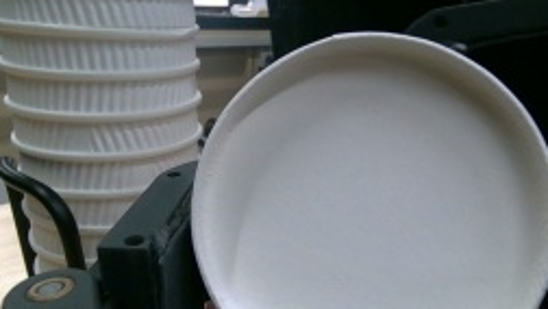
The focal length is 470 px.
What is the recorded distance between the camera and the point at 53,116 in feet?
0.597

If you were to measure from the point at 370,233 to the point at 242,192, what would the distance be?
0.078 ft

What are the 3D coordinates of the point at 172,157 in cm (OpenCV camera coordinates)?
(-4.2, 0.2, 20.5)

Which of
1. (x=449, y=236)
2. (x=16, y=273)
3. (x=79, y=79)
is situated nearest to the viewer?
(x=449, y=236)

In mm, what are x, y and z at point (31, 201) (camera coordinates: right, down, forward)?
(-100, 20, 203)

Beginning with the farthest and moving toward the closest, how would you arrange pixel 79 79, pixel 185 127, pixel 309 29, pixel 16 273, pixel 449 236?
pixel 309 29, pixel 16 273, pixel 185 127, pixel 79 79, pixel 449 236

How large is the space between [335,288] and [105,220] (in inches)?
5.49

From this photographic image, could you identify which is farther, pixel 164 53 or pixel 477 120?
pixel 164 53

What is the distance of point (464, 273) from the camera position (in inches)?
3.01

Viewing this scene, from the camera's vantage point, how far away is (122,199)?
19.4 centimetres

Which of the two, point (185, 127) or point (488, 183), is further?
point (185, 127)

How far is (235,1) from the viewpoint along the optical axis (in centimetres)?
229.0

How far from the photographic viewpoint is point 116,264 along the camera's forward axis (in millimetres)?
73

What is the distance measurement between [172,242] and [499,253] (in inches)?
2.16

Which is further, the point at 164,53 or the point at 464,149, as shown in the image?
the point at 164,53

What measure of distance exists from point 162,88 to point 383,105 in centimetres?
12.7

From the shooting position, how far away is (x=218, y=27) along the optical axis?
1.704m

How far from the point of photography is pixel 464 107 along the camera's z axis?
0.265 feet

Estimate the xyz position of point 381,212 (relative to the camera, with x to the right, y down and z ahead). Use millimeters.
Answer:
(19, 10, 81)

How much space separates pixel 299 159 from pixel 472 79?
0.108 ft

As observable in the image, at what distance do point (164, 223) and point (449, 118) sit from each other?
5.2 cm

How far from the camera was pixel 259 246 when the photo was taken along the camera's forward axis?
8.3 cm

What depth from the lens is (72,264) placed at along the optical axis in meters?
0.184
